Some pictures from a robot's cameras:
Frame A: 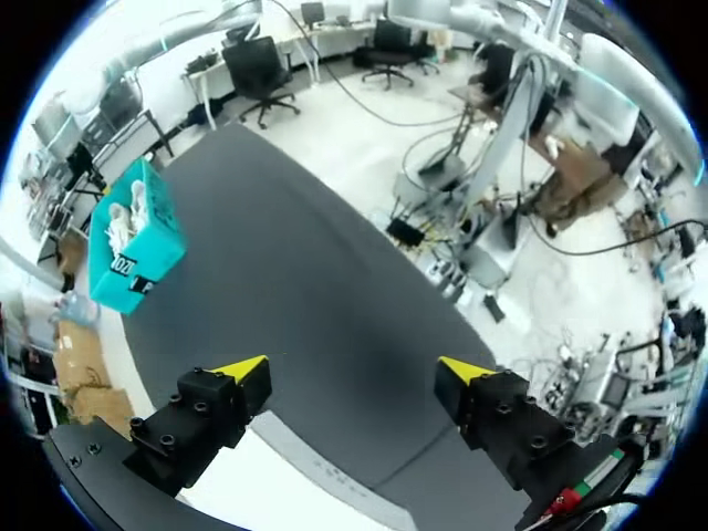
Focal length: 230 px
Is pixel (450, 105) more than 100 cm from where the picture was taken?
Yep
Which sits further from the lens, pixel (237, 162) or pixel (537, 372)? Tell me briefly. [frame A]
The more distant is pixel (537, 372).
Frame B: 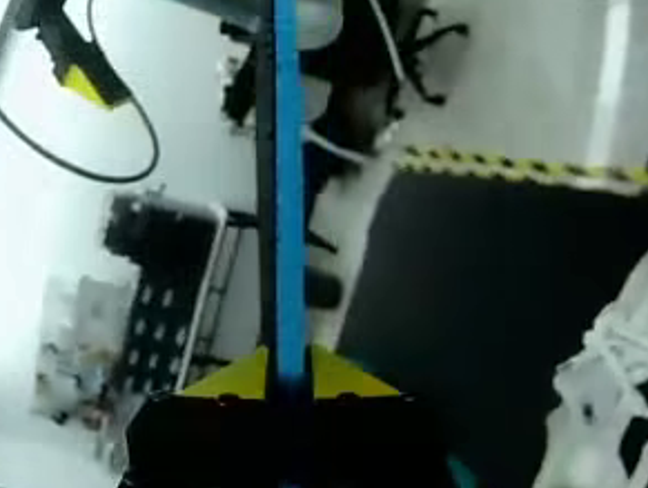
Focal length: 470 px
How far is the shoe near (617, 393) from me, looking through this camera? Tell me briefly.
I'd say 32.0 cm.
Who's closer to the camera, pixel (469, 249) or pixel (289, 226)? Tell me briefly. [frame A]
Pixel (289, 226) sits closer.
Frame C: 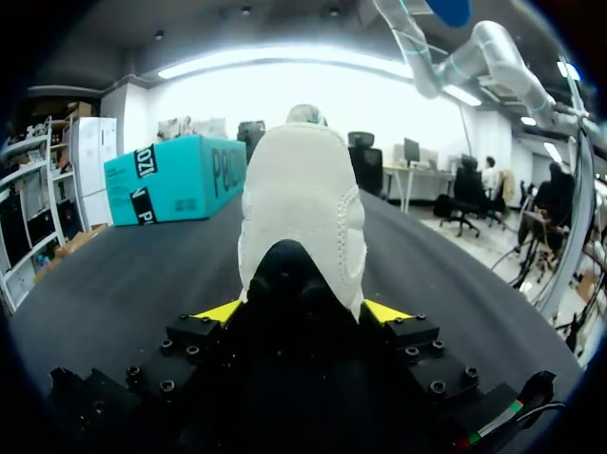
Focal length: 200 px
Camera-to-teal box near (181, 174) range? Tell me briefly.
Maybe 30.7 cm.
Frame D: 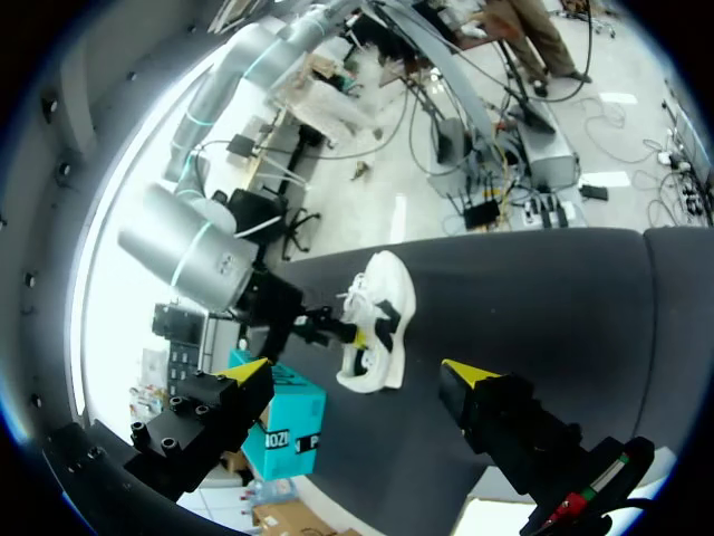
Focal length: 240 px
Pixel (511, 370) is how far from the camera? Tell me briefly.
Maybe 29.2 cm.
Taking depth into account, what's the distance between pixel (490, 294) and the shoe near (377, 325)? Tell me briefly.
About 20.6 cm.
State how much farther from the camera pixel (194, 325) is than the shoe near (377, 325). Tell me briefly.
By about 174.4 cm.
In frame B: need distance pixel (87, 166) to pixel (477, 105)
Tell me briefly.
My estimate is 239.6 cm.
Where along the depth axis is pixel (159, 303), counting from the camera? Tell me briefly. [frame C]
The depth is 13.2 cm.
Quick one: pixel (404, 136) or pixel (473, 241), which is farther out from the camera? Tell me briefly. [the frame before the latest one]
Looks like pixel (404, 136).
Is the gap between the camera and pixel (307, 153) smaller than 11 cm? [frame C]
Yep
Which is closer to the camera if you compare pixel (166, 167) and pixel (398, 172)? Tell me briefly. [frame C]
The closer one is pixel (166, 167).
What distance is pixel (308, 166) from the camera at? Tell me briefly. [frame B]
About 304.9 cm from the camera.
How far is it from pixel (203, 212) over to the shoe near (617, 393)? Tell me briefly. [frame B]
It's about 270.7 cm.
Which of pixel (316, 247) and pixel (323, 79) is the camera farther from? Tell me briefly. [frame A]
My answer is pixel (323, 79).
